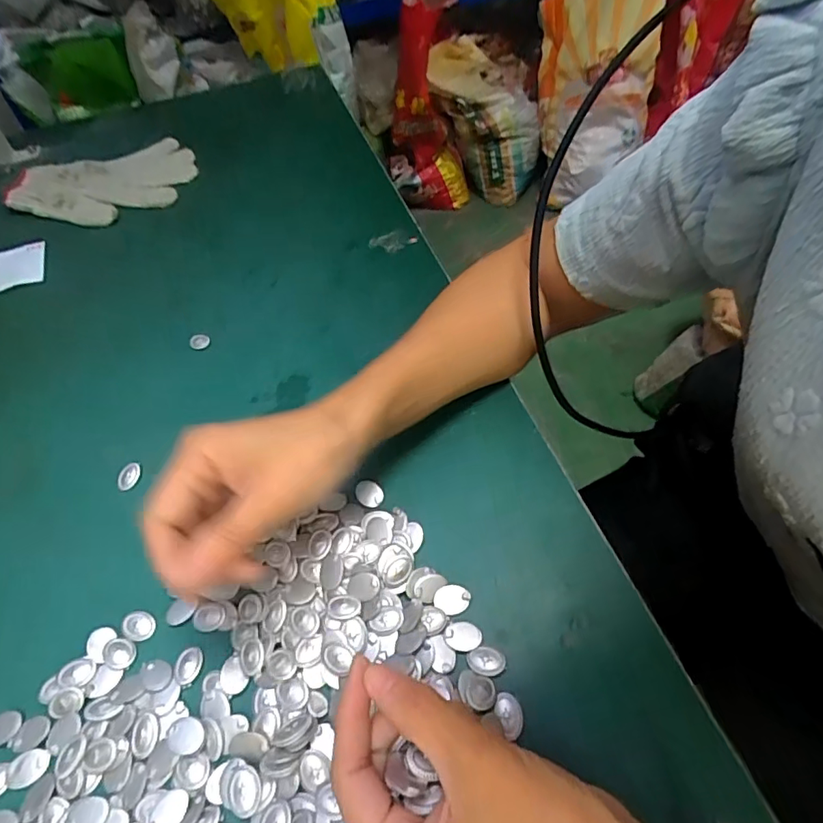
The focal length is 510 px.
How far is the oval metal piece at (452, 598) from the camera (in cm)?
28.1
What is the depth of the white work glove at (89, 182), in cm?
59.6
